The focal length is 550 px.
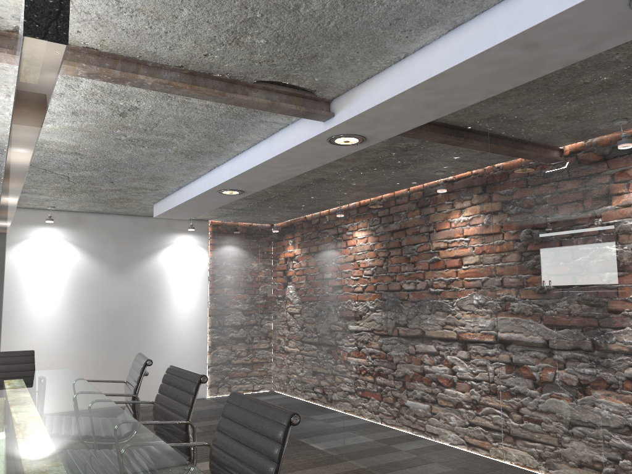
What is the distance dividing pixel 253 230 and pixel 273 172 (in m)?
2.04

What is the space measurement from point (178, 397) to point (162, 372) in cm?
404

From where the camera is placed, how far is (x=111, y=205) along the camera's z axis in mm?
5704

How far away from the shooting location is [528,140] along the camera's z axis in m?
2.79

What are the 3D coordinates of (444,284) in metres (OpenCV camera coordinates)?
(0.76, 0.28, 3.24)

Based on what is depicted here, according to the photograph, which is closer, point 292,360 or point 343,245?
point 343,245

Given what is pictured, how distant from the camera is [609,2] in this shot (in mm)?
1582

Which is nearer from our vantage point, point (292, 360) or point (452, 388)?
point (452, 388)

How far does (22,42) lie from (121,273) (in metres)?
5.55

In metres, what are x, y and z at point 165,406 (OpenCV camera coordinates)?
(-0.73, 0.82, 2.64)

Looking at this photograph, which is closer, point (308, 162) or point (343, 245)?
point (308, 162)

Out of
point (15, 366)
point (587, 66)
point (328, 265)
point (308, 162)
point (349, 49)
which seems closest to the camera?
point (349, 49)

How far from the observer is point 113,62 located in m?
2.21

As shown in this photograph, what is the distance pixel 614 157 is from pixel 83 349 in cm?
543

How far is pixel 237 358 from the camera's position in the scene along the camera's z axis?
583 cm

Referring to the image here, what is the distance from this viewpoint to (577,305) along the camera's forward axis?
2505 mm

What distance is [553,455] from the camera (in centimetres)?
258

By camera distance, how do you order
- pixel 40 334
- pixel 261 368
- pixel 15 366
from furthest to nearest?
1. pixel 40 334
2. pixel 261 368
3. pixel 15 366

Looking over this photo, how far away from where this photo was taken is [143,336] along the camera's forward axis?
6.26m

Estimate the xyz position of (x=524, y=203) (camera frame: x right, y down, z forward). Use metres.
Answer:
(1.06, -0.17, 2.79)

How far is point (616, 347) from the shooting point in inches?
92.2

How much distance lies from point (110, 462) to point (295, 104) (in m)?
1.74

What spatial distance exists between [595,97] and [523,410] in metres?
1.53
